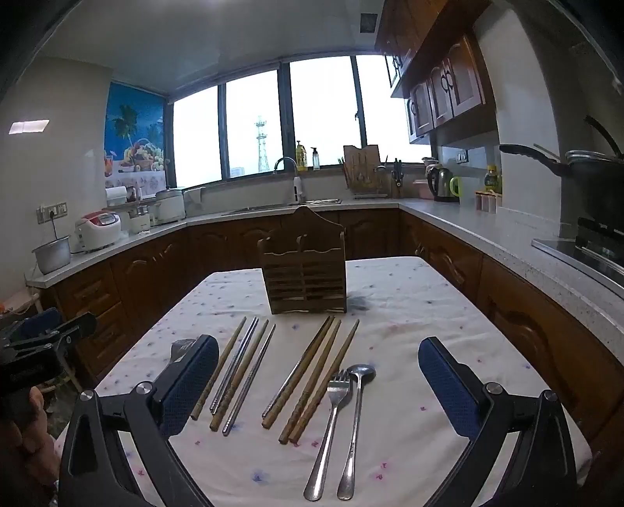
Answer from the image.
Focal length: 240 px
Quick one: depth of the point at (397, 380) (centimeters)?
24.9
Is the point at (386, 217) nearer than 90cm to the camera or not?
Nope
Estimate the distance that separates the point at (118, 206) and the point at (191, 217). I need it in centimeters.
68.5
